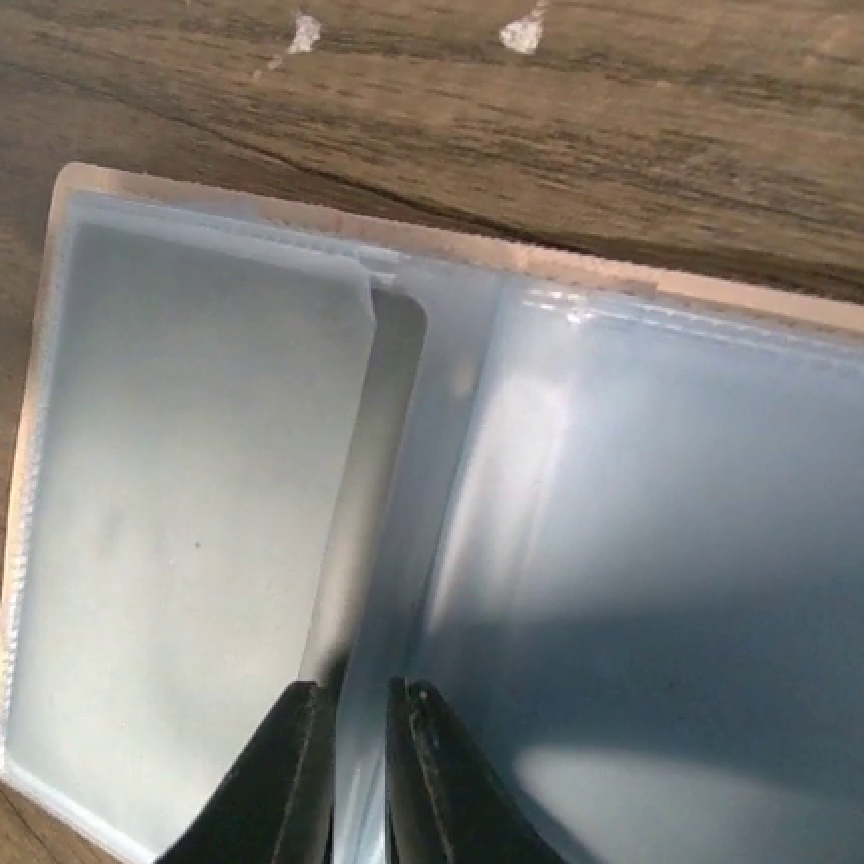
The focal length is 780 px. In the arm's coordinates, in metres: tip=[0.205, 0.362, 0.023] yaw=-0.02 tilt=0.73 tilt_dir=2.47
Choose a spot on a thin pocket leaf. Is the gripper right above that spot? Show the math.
Thin pocket leaf: pixel (372, 471)
Spot straight below the gripper: (360, 730)
Offset right in the picture: about 0.004 m
Offset up in the picture: about 0.032 m
Picture right, in the arm's axes = (cos(yaw), sin(yaw)) = (cos(-0.02), sin(-0.02)) = (1.000, -0.020)
Picture up, in the arm's axes = (-sin(yaw), cos(yaw)) = (0.020, 1.000)
Move = offset right * picture right + offset up * picture up = 0.004 * (1.000, -0.020) + 0.032 * (0.020, 1.000) = (0.005, 0.032) m
Target = tip + move = (0.205, 0.362) + (0.005, 0.032) = (0.210, 0.394) m
Length of the move = sqrt(0.005^2 + 0.032^2) = 0.032 m
Lined up (within 0.02 m)? 0.032 >= 0.02, so no
